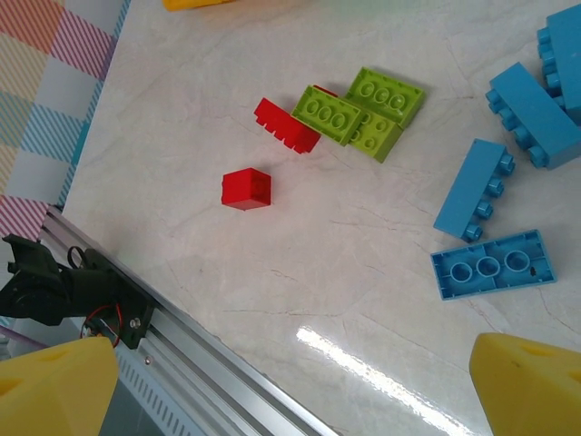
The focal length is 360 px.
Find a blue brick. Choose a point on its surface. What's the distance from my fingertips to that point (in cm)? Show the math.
Where the fingertips would meet: pixel (291, 353), depth: about 9.3 cm
Blue brick: pixel (477, 185), depth: about 22.4 cm
Forward = object depth - fingertip depth = 22.4 - 9.3 = 13.1 cm
Right of the fingertips: about 11.9 cm
Down from the fingertips: about -5.6 cm
Total distance = sqrt(forward^2 + right^2 + down^2) = sqrt(13.1^2 + 11.9^2 + (-5.6)^2) = 18.6 cm
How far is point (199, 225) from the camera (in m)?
0.42
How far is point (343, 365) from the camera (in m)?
0.29
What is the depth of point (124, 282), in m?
0.47
